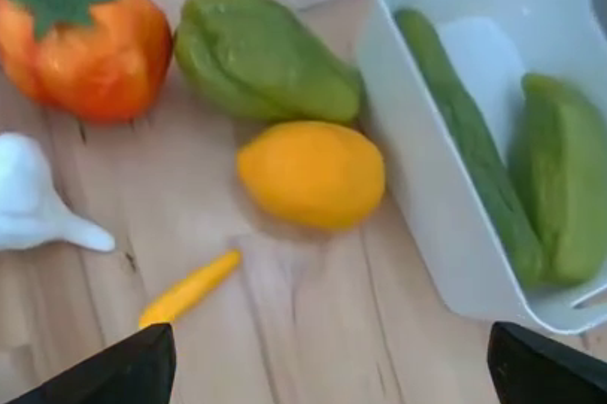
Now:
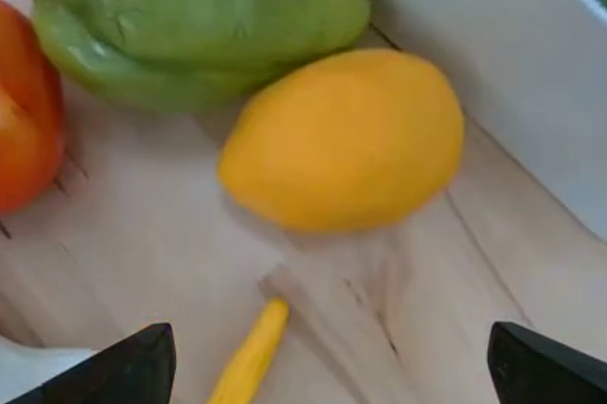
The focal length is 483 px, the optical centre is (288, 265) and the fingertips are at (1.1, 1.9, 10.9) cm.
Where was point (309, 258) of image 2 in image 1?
[264, 239]
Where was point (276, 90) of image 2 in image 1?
[291, 126]
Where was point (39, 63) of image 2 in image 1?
[166, 51]
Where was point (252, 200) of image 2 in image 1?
[250, 180]
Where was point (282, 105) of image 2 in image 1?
[291, 134]
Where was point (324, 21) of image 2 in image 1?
[332, 103]
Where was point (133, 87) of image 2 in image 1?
[214, 87]
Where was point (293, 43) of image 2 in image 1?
[312, 106]
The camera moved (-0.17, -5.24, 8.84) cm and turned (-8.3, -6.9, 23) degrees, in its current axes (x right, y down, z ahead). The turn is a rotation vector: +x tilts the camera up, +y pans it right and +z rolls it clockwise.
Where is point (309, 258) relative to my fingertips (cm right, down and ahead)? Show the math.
In image 1: (264, 239)
Lens distortion: small
Without the rotation = (264, 239) rotated by (8.3, 6.9, -23) degrees = (298, 170)
Shift in y = 170 - 258 = -88 px
Pixels from centre = 170 - 265 = -95 px
Depth = (focal length * move down - pixels from centre * move ahead) / shift = (483 * (-5.24) - (-95) * 8.84) / (-88) = (-2530.92 - (-839.8)) / (-88) = -1691.12 / (-88) = 19.2 cm
Right of the camera = (x - centre x) * depth / focal length = (309 - 288) * 19.2 / 483 = 0.8 cm
Down from the camera = (y - centre y) * depth / focal length = (258 - 265) * 19.2 / 483 = -0.3 cm
Offset = (right, down, depth) - fingertips = (0.8, -0.3, 19.2) - (1.1, 1.9, 10.9) = (-0.3, -2.2, 8.3) cm
Would the fingertips close on that exact spot? no
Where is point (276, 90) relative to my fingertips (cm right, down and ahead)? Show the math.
In image 1: (291, 126)
Lens distortion: small
Without the rotation = (291, 126) rotated by (8.3, 6.9, -23) degrees = (277, 47)
Shift in y = 47 - 90 = -43 px
Pixels from centre = 47 - 265 = -218 px
Depth = (focal length * move down - pixels from centre * move ahead) / shift = (483 * (-5.24) - (-218) * 8.84) / (-43) = (-2530.92 - (-1927.12)) / (-43) = -603.8 / (-43) = 14.0 cm
Right of the camera = (x - centre x) * depth / focal length = (276 - 288) * 14.0 / 483 = -0.3 cm
Down from the camera = (y - centre y) * depth / focal length = (90 - 265) * 14.0 / 483 = -5.1 cm
Offset = (right, down, depth) - fingertips = (-0.3, -5.1, 14.0) - (1.1, 1.9, 10.9) = (-1.4, -7.0, 3.1) cm
Would the fingertips close on that exact spot? no
